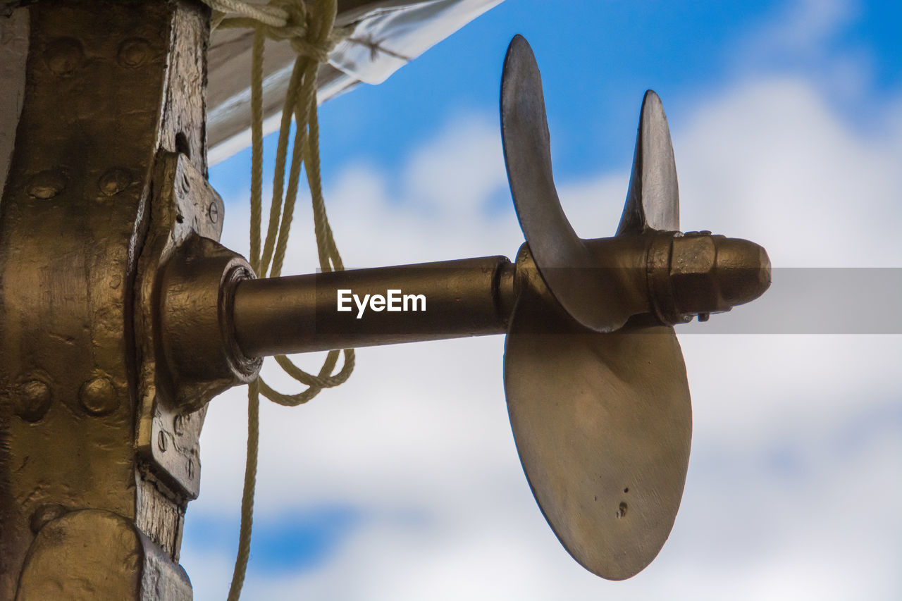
physical length of the propeller blade near (544,200) (metres): 0.22
the propeller blade near (544,200) ↔ the propeller shaft near (373,305) distance (metres): 0.16
object width the propeller shaft near (373,305) (metres): 0.06
the propeller shaft near (373,305) depth from viewpoint (metres): 1.26
camera-to-propeller blade near (544,200) distance (metres): 1.19
